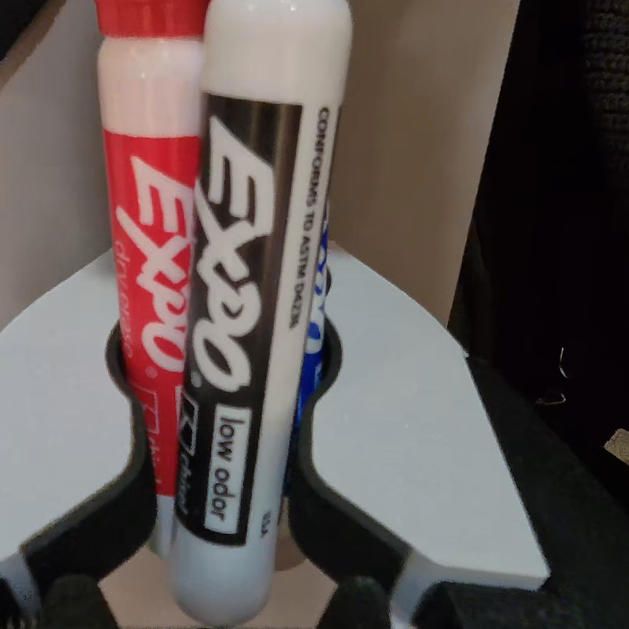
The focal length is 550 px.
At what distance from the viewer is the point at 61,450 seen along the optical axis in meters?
0.072

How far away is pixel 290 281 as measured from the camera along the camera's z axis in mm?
71

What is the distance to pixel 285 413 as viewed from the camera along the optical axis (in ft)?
0.262

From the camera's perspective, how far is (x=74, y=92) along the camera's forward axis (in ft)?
0.404

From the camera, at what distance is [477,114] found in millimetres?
178
